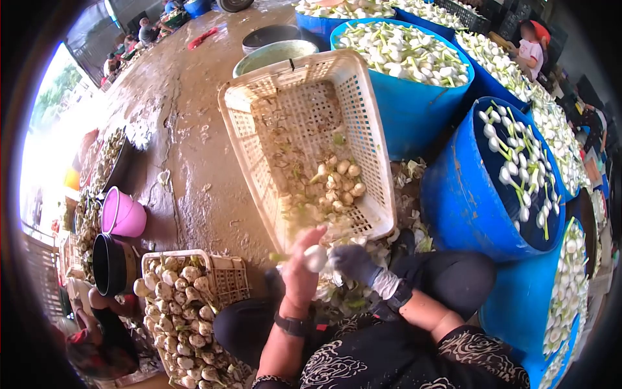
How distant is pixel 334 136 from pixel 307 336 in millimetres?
619

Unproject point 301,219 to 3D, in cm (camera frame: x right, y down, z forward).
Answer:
(-7.9, 7.7, 68.9)

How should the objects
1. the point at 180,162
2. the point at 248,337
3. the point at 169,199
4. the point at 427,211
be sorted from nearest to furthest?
the point at 248,337 → the point at 427,211 → the point at 169,199 → the point at 180,162

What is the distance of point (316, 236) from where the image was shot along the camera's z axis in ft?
1.173

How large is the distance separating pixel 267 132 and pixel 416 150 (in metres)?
0.646

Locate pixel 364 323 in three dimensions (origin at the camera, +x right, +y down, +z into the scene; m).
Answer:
(0.093, 0.292, 0.384)

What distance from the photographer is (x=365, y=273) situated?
37.5cm

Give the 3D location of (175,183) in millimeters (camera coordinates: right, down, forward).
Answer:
(-787, -71, 827)

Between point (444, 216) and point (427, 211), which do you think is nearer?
point (444, 216)

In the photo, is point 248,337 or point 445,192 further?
point 445,192

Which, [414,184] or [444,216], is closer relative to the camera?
[444,216]

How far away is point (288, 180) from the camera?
0.719 meters

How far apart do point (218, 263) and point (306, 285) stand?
36.0cm

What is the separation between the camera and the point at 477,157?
379mm

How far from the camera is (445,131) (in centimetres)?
70.4

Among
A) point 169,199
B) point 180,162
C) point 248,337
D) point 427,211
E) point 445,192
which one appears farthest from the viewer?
point 180,162

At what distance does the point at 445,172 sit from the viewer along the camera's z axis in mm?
560

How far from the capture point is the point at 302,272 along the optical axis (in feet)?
1.056

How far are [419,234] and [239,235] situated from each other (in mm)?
738

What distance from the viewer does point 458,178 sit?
0.474 m

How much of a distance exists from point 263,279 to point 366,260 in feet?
1.677

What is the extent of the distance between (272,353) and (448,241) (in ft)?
2.261

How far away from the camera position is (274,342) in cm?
28.5
